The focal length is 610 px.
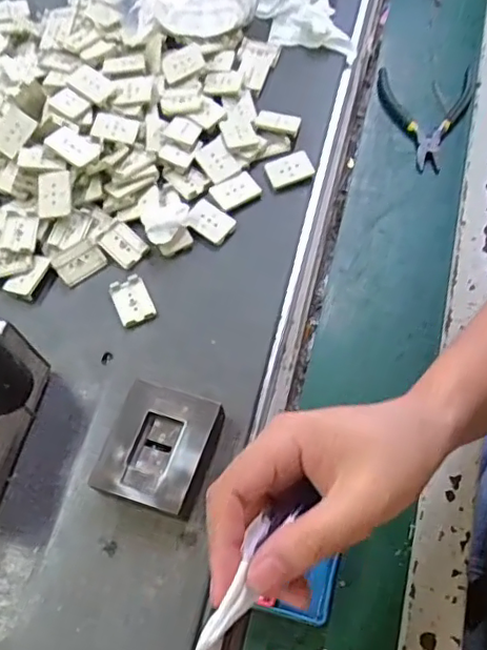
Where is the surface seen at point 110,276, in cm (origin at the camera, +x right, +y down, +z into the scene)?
(-10.5, -3.8, 49.6)

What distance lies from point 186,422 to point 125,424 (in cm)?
4.2

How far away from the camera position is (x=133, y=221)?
51.1 centimetres

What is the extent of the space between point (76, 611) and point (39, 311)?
22.5 centimetres

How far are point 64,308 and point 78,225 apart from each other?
7.4cm

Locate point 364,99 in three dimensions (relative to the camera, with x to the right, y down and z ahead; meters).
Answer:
(0.122, -0.224, 0.629)

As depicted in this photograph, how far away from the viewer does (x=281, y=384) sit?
0.479m

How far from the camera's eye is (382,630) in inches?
15.41

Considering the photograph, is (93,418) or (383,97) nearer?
(93,418)

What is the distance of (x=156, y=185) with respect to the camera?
1.720 feet

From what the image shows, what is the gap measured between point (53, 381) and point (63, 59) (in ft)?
0.994

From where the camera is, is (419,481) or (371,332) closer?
(419,481)

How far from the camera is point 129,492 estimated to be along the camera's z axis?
0.393 metres

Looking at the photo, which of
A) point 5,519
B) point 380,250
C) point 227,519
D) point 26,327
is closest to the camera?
point 227,519

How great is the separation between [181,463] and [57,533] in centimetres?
9.9

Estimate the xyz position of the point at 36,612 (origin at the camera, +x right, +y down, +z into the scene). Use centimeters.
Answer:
(-13.3, 18.4, 38.3)

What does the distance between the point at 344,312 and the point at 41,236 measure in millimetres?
254

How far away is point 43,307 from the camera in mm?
487

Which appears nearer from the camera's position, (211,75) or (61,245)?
(61,245)

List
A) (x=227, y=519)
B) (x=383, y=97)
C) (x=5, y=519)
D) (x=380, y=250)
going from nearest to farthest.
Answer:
(x=227, y=519) < (x=5, y=519) < (x=380, y=250) < (x=383, y=97)

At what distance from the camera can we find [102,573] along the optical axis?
1.286 ft

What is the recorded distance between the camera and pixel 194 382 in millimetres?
452

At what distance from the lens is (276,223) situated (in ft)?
1.699
